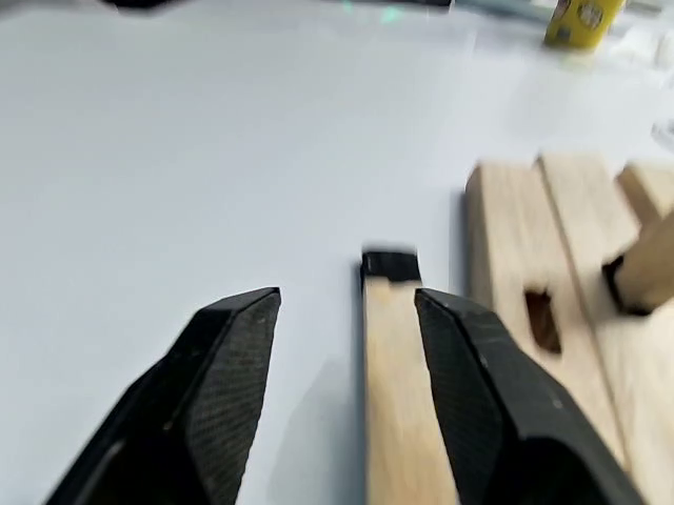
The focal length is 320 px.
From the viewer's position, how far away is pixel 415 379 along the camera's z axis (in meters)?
0.11

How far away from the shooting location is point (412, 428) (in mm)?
97

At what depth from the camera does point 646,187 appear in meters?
0.17

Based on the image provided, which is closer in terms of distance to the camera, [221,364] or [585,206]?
[221,364]

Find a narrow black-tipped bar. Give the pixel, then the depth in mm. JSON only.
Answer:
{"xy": [395, 401], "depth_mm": 102}

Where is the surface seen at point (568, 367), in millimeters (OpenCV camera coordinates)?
(75, 31, 107)

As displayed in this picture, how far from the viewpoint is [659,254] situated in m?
0.10

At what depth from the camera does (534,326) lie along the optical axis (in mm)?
120

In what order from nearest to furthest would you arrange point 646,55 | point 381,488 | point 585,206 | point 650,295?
point 381,488 < point 650,295 < point 585,206 < point 646,55

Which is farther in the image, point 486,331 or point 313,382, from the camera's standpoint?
point 313,382

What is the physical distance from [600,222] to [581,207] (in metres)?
0.01

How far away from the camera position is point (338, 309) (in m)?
0.14

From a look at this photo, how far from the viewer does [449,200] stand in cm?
18.9

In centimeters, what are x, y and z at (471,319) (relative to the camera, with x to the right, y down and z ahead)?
(2.7, 0.9, 6.7)

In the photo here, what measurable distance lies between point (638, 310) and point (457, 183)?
0.373 feet

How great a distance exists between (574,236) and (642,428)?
83mm

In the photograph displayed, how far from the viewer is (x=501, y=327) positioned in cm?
6.6

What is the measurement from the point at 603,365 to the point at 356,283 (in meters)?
0.09
